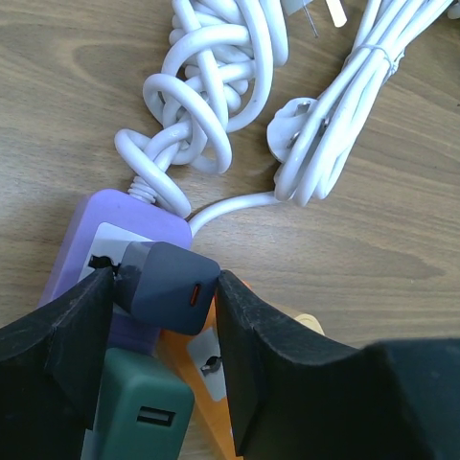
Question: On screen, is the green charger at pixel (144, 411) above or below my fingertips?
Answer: below

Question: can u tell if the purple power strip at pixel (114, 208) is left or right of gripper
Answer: left

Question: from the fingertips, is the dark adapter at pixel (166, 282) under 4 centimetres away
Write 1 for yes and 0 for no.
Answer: 1

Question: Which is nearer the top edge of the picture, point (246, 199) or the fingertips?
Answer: point (246, 199)

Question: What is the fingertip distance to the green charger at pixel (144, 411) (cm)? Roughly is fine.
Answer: 5 centimetres

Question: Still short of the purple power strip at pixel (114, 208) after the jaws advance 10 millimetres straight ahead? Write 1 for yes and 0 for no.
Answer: 1

